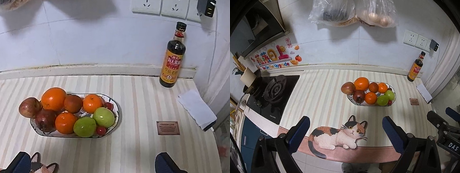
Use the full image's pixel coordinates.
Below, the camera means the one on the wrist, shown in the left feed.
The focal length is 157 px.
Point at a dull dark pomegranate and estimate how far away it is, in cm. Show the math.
Location: (45, 120)
Opposite edges: (43, 132), (47, 109)
Apparent span = √((47 - 43)² + (132 - 109)²) = 23 px
Physical span ≈ 6.6 cm
Depth = focal length · physical span / apparent span = 157 · 6.6 / 23 = 45.1 cm
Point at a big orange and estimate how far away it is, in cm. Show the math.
Location: (53, 98)
Opposite edges: (51, 110), (55, 87)
Apparent span = √((55 - 51)² + (110 - 87)²) = 23 px
Physical span ≈ 7.0 cm
Depth = focal length · physical span / apparent span = 157 · 7.0 / 23 = 47.8 cm
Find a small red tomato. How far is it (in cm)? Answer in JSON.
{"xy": [100, 130], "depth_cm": 41.1}
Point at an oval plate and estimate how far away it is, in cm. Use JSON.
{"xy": [116, 120], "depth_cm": 44.2}
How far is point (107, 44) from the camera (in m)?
0.497
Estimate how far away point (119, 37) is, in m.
0.469
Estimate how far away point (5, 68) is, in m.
0.610
